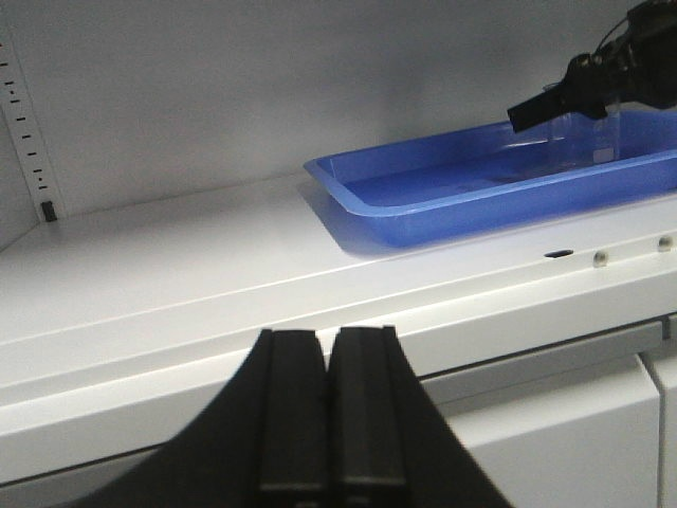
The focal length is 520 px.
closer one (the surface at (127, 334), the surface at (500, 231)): The surface at (127, 334)
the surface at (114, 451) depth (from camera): 24.4 cm
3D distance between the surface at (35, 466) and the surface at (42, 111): 47.5 cm
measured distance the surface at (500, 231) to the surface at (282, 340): 27.0 cm
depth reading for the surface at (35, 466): 24.0 cm
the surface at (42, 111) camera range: 59.9 cm
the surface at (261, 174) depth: 66.3 cm
